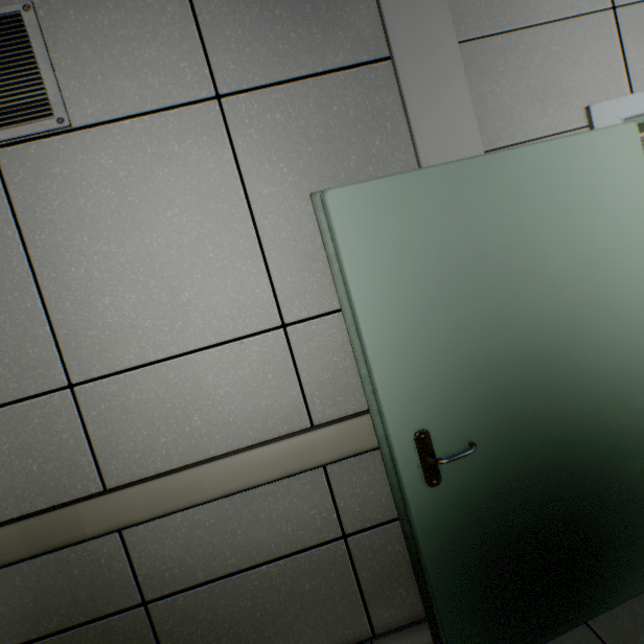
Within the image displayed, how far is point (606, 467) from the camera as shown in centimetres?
144

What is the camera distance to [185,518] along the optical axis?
1.48 m

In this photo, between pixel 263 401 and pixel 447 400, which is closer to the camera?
pixel 447 400

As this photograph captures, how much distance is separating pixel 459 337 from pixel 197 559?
58.4 inches

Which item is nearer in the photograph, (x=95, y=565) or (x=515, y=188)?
(x=515, y=188)

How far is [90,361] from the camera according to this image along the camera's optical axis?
1.41 metres

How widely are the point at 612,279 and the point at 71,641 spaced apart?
2.80 metres

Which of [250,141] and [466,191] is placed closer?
[466,191]

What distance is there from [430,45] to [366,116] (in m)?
0.40

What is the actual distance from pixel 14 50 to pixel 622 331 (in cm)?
276

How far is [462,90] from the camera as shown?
145 centimetres

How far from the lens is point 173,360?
4.73 ft

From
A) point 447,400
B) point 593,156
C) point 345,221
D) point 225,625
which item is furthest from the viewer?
point 225,625

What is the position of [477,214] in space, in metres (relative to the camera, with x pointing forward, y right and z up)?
(1.32, 0.62, 0.43)

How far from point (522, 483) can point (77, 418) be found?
6.13 ft

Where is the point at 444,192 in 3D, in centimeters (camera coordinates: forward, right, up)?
(129, 48, 50)

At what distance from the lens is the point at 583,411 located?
1.42 metres

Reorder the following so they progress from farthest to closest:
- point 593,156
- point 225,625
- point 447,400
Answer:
point 225,625
point 593,156
point 447,400

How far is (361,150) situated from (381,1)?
2.02ft

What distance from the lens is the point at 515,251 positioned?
1.35 meters

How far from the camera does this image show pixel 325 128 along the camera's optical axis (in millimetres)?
1443

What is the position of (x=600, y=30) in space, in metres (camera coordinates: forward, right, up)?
(1.51, 1.28, 1.34)

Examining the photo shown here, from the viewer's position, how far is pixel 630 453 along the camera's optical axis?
1464 mm
